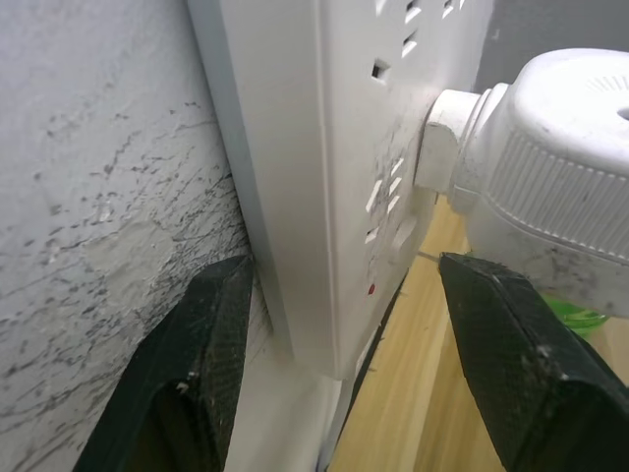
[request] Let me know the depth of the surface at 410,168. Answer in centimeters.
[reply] I'd say 11.0cm.
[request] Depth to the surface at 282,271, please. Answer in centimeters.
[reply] About 10.2cm from the camera.
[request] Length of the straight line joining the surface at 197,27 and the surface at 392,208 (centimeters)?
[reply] I get 6.7cm.
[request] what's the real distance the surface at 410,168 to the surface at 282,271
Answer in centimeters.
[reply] Around 4.6cm, point to point.
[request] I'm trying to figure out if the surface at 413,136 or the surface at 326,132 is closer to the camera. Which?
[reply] The nearer one is the surface at 326,132.
